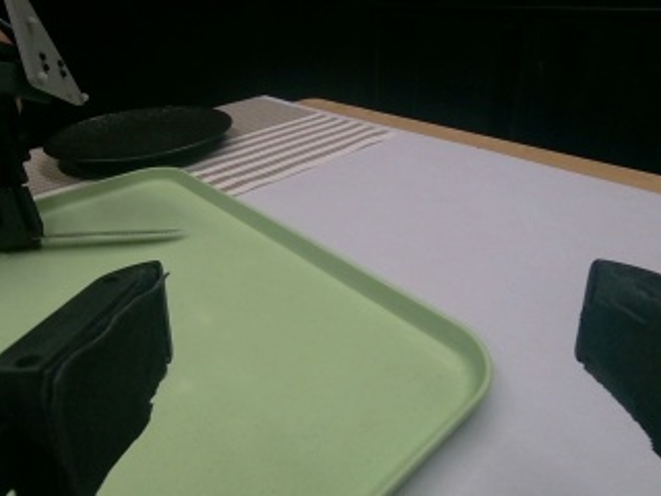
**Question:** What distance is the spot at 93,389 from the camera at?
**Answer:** Roughly 2.5 inches.

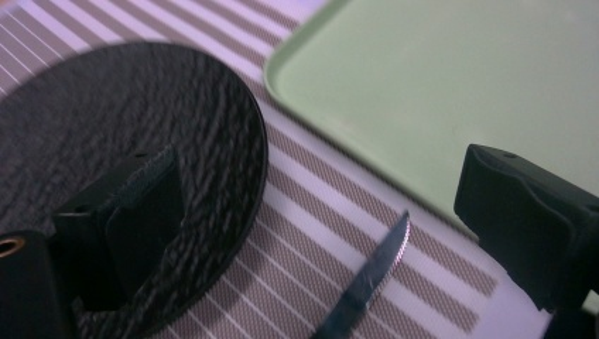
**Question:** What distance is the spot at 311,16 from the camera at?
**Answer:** Roughly 9.5 inches.

